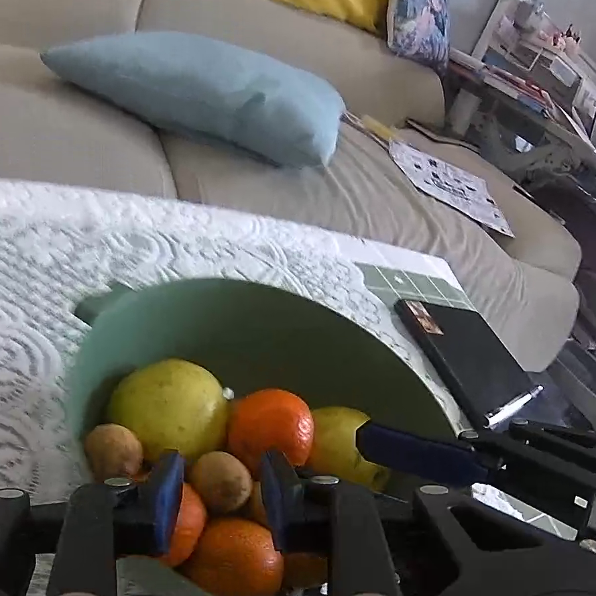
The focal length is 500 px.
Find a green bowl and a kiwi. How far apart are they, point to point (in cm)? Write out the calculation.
Green bowl: pixel (264, 330), depth ≈ 29.3 cm
Kiwi: pixel (220, 482), depth ≈ 20.6 cm
Gap across the image ≈ 7.1 cm
Depth gap = 29.3 - 20.6 = 8.7 cm
Straight-line distance = √(gap across the image² + depth gap²) = √(7.1² + 8.7²) = 11.2 cm
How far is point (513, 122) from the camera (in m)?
1.311
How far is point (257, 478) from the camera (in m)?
0.220
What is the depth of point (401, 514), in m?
0.095
